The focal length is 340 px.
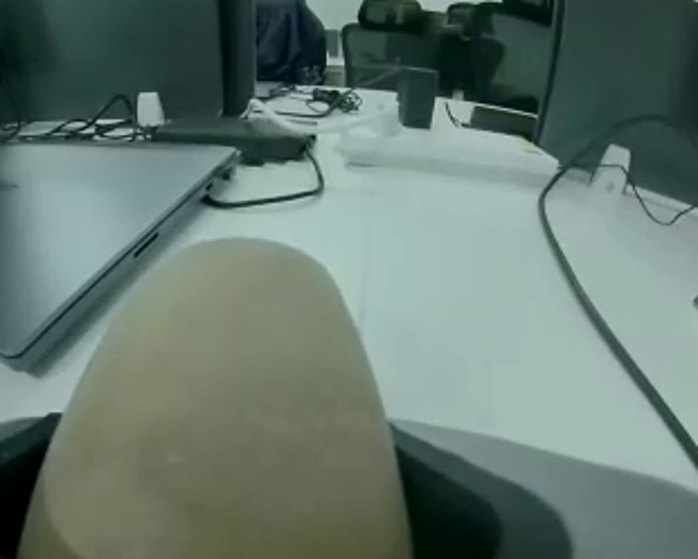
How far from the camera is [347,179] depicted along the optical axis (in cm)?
32.7

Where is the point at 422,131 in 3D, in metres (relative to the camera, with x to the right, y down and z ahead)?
(0.088, -0.160, 0.380)

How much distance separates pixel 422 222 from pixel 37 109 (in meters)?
0.663

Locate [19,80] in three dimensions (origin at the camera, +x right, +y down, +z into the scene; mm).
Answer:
(-550, -370, 347)

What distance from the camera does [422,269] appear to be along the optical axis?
0.234 meters

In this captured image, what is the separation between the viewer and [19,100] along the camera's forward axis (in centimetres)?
37.2

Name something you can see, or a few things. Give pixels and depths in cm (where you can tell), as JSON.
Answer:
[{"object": "screen", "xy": [124, 23], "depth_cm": 32.4}, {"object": "smooth tan rounded glasses case", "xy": [219, 524]}]

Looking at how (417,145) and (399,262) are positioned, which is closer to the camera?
(399,262)

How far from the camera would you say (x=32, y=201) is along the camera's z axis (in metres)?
0.165

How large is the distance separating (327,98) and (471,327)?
1.777ft

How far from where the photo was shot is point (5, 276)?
0.365 ft

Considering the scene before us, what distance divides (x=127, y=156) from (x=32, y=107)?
44.0 cm

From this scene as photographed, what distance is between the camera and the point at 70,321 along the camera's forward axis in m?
0.112

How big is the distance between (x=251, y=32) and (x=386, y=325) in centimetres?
43.3

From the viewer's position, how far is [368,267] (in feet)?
0.739

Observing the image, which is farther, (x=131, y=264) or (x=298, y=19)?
(x=298, y=19)

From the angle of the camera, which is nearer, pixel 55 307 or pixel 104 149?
pixel 55 307

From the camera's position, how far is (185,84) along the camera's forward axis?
0.388 m
